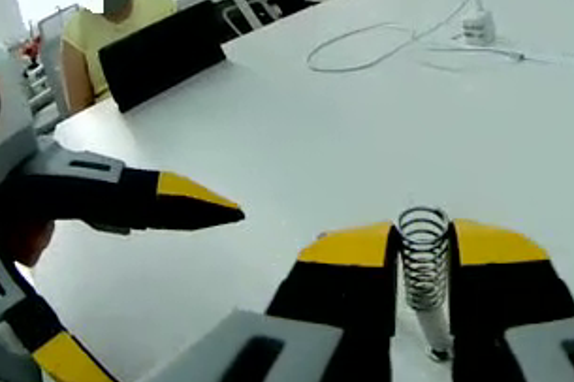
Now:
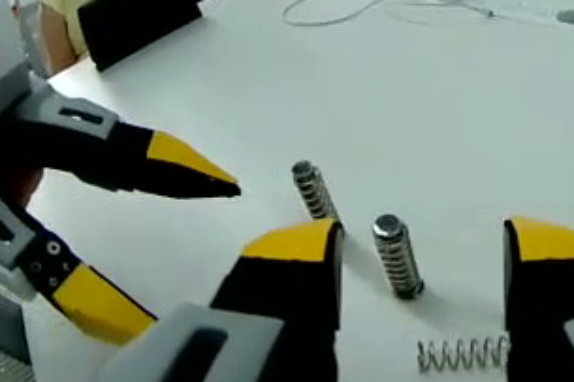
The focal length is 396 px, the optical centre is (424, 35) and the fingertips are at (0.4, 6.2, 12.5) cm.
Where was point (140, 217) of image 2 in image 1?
[159, 262]
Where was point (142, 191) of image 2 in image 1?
[155, 228]
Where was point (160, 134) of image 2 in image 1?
[169, 175]
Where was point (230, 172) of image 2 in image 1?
[234, 201]
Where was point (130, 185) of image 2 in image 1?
[143, 225]
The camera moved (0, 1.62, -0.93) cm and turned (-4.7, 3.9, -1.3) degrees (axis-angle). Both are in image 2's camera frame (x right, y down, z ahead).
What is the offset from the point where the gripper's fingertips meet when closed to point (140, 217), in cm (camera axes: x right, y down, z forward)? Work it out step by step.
Match in image 1: (159, 262)
Lens distortion: too large to triangulate
Depth by eye ≈ 21.8 cm
Right of the camera ≈ -21.5 cm
Down from the camera ≈ 13.7 cm
Offset = (right, down, depth) - fingertips = (-21.5, 13.7, 21.8) - (0.4, 6.2, 12.5) = (-21.9, 7.5, 9.3) cm
Between the fingers? no
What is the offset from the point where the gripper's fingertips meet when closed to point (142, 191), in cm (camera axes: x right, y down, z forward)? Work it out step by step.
Match in image 1: (155, 228)
Lens distortion: too large to triangulate
Depth by eye ≈ 13.8 cm
Right of the camera ≈ -13.0 cm
Down from the camera ≈ 7.2 cm
Offset = (right, down, depth) - fingertips = (-13.0, 7.2, 13.8) - (0.4, 6.2, 12.5) = (-13.4, 1.0, 1.3) cm
Between the fingers? no
